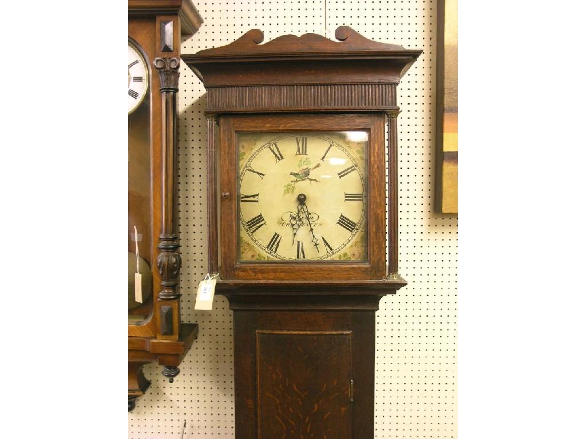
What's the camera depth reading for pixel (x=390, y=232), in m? Approximately 1.126 m
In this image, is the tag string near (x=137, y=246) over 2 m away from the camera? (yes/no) No
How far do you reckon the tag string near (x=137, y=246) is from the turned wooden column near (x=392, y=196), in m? Approximately 0.634 m
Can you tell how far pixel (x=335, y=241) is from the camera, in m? Approximately 1.124 m
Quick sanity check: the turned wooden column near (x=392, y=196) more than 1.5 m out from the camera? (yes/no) No
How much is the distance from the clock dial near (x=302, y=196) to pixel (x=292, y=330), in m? Approximately 0.317 m
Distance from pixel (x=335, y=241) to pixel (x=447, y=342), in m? Approximately 0.514 m
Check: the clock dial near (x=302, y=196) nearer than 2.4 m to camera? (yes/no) Yes
